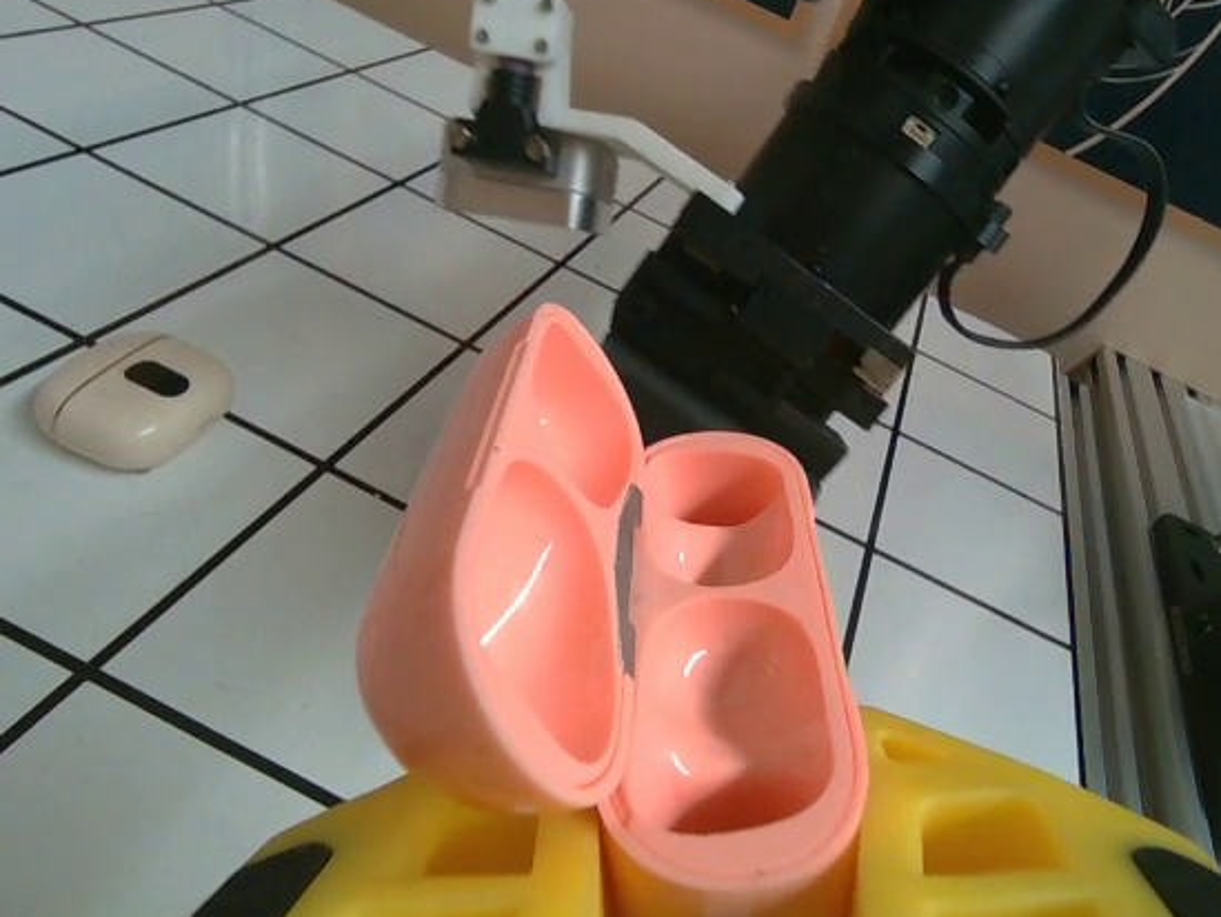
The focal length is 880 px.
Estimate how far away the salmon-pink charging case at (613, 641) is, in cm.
6.7
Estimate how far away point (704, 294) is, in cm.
19.8
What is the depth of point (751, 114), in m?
0.658
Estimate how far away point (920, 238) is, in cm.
21.0
